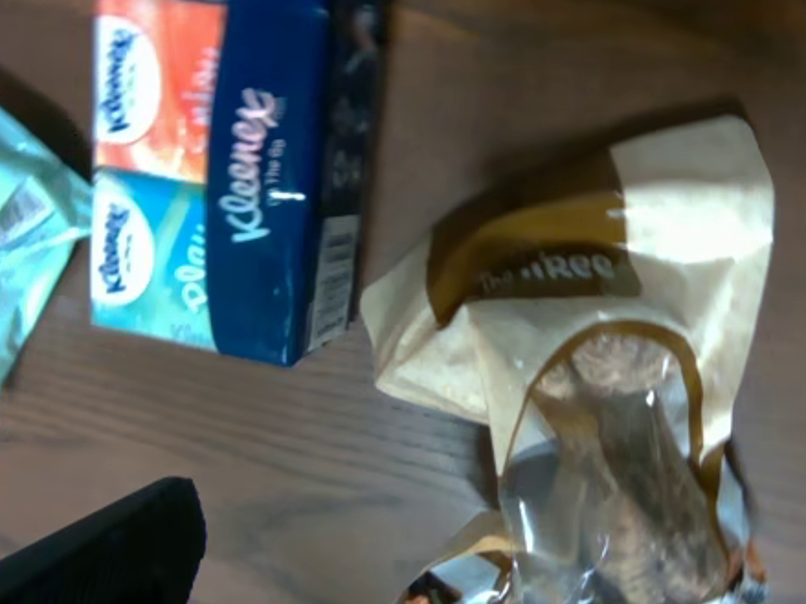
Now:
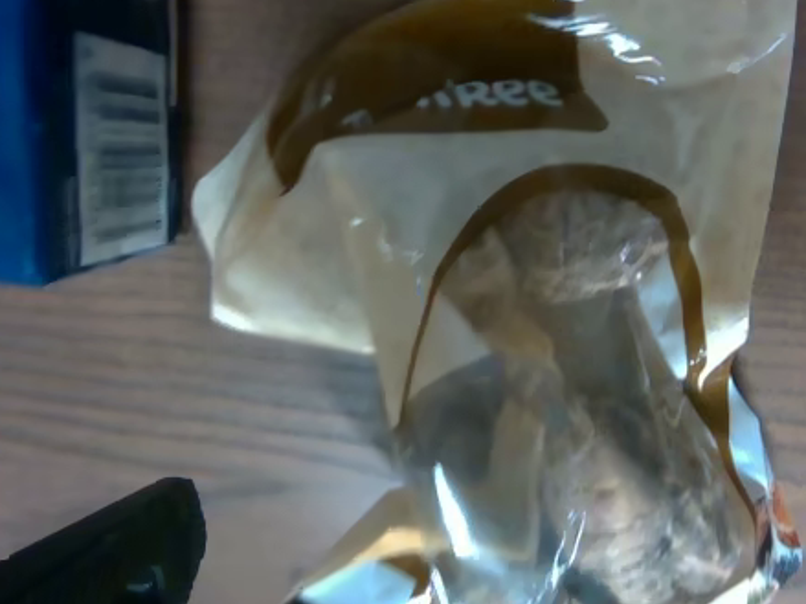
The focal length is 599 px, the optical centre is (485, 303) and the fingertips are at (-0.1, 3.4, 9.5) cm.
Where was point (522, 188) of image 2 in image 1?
[584, 333]
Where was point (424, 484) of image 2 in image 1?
[513, 512]
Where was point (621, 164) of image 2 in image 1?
[648, 318]
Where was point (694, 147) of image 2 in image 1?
[701, 305]
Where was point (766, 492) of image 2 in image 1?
[741, 542]
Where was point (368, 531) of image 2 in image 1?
[472, 536]
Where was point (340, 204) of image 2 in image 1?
[475, 341]
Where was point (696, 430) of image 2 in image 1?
[693, 492]
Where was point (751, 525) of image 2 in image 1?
[725, 563]
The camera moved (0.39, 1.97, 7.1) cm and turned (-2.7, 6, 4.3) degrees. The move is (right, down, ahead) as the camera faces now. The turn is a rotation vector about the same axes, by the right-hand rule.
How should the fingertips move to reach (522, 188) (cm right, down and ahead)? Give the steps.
Match in image 1: (584, 333)
Lens distortion: small
Without the rotation = (584, 333) rotated by (2.7, -6, -4.3) degrees = (521, 299)
Parallax in y = 299 - 188 = 111 px
Pixels from centre = 299 - 303 = -4 px
Depth = (focal length * move down - pixels from centre * move ahead) / parallax = (599 * 1.97 - (-4) * 7.1) / 111 = (1180.03 - (-28.4)) / 111 = 1208.43 / 111 = 10.9 cm
Right of the camera = (x - centre x) * depth / focal length = (522 - 485) * 10.9 / 599 = 0.7 cm
Down from the camera = (y - centre y) * depth / focal length = (188 - 303) * 10.9 / 599 = -2.1 cm
Offset = (right, down, depth) - fingertips = (0.7, -2.1, 10.9) - (-0.1, 3.4, 9.5) = (0.8, -5.5, 1.4) cm
Would the fingertips close on that exact spot? no
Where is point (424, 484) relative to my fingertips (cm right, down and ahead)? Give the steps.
Match in image 1: (513, 512)
Lens distortion: small
Without the rotation = (513, 512) rotated by (2.7, -6, -4.3) degrees = (465, 480)
Parallax in x = 465 - 424 = 41 px
Pixels from centre = 465 - 485 = -20 px
Depth = (focal length * move right - pixels from centre * move ahead) / parallax = (599 * 0.39 - (-20) * 7.1) / 41 = (233.61 - (-142)) / 41 = 375.61 / 41 = 9.2 cm
Right of the camera = (x - centre x) * depth / focal length = (424 - 485) * 9.2 / 599 = -0.9 cm
Down from the camera = (y - centre y) * depth / focal length = (484 - 303) * 9.2 / 599 = 2.8 cm
Offset = (right, down, depth) - fingertips = (-0.9, 2.8, 9.2) - (-0.1, 3.4, 9.5) = (-0.8, -0.6, -0.3) cm
Would the fingertips close on that exact spot? yes
